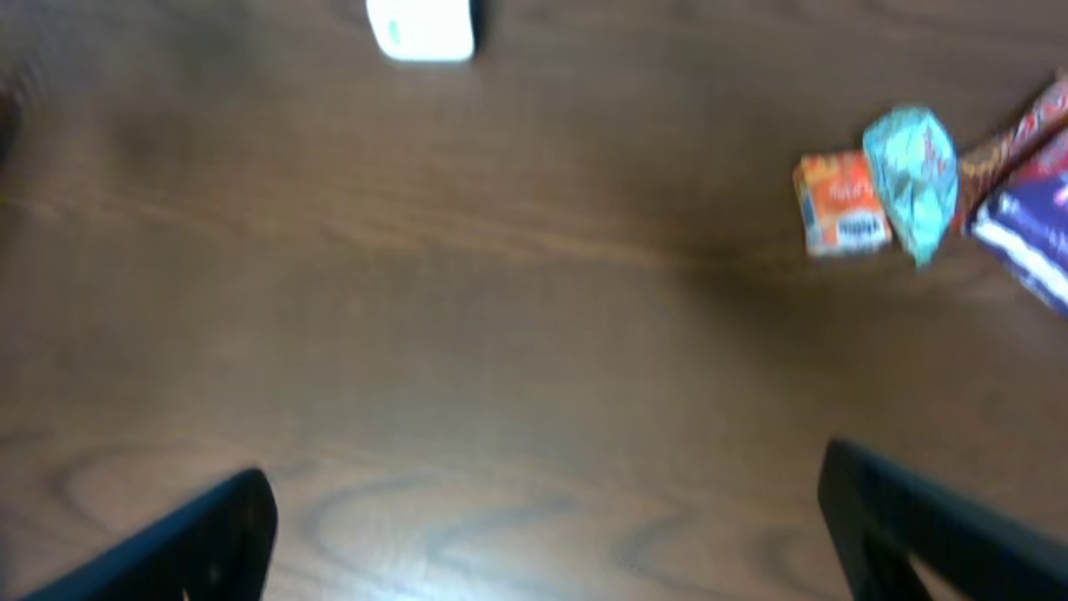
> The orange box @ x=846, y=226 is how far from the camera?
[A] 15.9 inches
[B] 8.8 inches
A
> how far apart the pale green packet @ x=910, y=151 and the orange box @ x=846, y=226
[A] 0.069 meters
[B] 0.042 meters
A
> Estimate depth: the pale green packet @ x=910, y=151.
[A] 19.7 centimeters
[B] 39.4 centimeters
B
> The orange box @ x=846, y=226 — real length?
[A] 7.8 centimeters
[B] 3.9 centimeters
A
